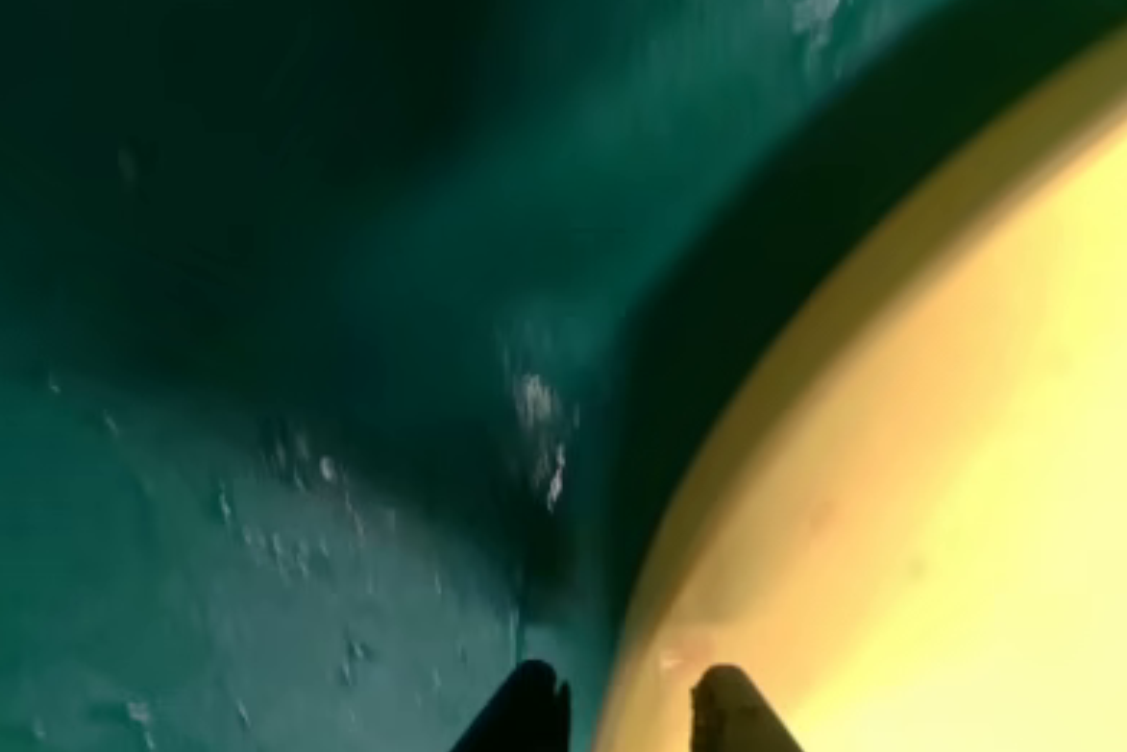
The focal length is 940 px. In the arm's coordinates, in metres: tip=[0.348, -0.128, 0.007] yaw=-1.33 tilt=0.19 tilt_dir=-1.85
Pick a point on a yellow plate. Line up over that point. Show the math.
Yellow plate: at (1096, 563)
Going straight down, the gripper lands at: (609, 635)
Error right in the image ≈ 0.055 m
Error up in the image ≈ 0.006 m
Image right, in the arm's axes = (cos(yaw), sin(yaw)) = (cos(-1.33), sin(-1.33)) = (0.238, -0.971)
Image up, in the arm's axes = (-sin(yaw), cos(yaw)) = (0.971, 0.238)
Move = error right × image right + error up × image up = 0.055 × (0.238, -0.971) + 0.006 × (0.971, 0.238) = (0.019, -0.052) m
Goal = tip + move = (0.348, -0.128) + (0.019, -0.052) = (0.367, -0.180) m
Length of the move = √(0.019² + (-0.052)²) = 0.055 m
Lined up before moving (within 0.02 m)? 0.055 ≥ 0.02, so no
